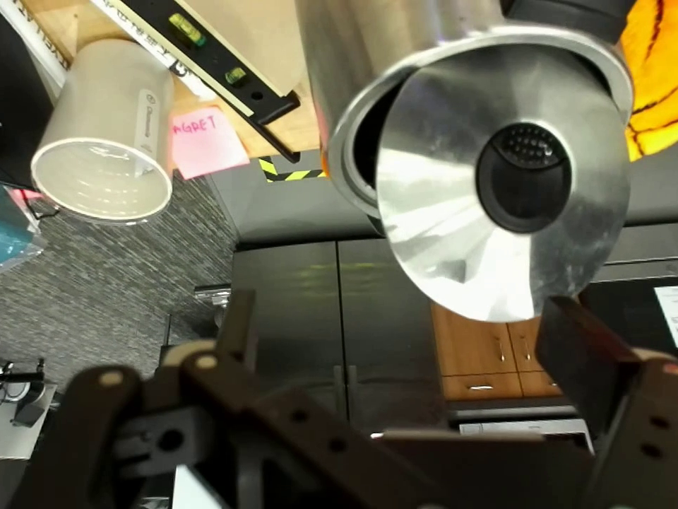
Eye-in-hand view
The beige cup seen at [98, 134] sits 34 cm from the camera.
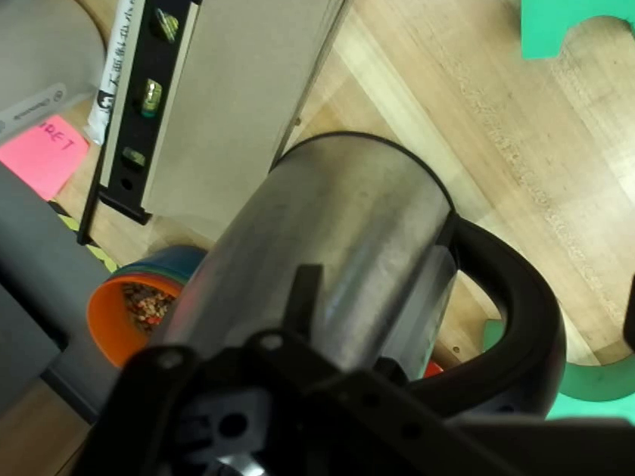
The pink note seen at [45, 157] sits 50 cm from the camera.
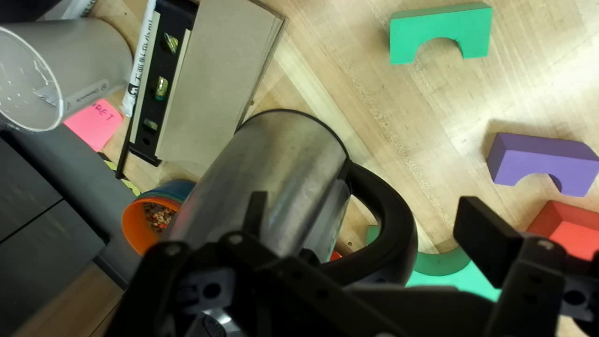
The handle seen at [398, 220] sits 27 cm from the camera.
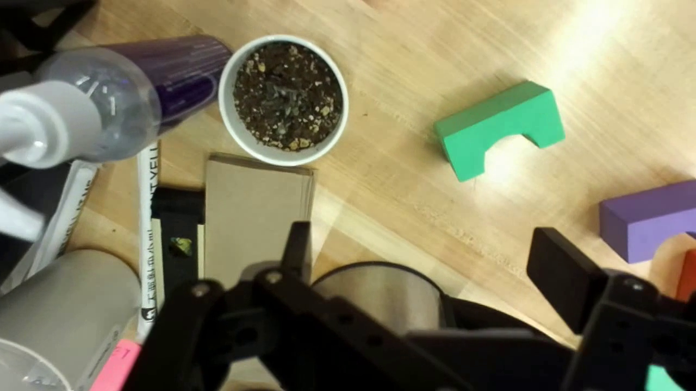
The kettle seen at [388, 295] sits 32 cm from the camera.
